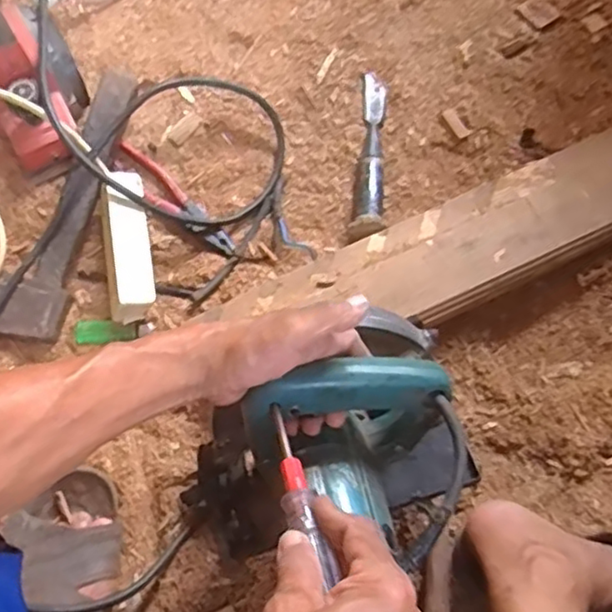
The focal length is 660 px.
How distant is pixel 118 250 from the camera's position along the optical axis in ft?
2.265

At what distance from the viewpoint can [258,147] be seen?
32.03 inches

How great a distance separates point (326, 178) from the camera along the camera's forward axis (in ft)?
2.665

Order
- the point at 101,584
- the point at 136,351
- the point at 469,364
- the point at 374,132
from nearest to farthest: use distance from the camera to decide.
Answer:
the point at 136,351 → the point at 101,584 → the point at 469,364 → the point at 374,132

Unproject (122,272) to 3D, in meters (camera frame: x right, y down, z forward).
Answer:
(-0.193, -0.036, 0.681)

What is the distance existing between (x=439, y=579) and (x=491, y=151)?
0.507m

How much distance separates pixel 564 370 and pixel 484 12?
500 millimetres

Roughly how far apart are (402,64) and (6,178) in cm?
52.4

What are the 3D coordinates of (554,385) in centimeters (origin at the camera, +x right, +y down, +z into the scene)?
(26.8, 8.7, 75.0)

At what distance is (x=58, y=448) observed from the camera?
15.32 inches

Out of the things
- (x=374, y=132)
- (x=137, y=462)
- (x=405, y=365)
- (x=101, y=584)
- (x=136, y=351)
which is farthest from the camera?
(x=374, y=132)

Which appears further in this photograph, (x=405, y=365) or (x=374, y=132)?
(x=374, y=132)

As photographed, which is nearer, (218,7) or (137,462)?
(137,462)

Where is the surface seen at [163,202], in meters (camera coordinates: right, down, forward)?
(-0.167, -0.121, 0.760)

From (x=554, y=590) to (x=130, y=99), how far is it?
2.142 ft

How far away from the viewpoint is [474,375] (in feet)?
2.439

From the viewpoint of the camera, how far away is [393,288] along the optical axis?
0.710 metres

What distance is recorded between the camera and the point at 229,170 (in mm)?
801

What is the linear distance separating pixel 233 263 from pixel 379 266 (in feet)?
0.536

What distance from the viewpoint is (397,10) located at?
0.928 metres

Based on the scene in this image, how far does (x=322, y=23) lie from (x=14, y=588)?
0.774 metres

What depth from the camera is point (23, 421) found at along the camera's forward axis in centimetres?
37.3
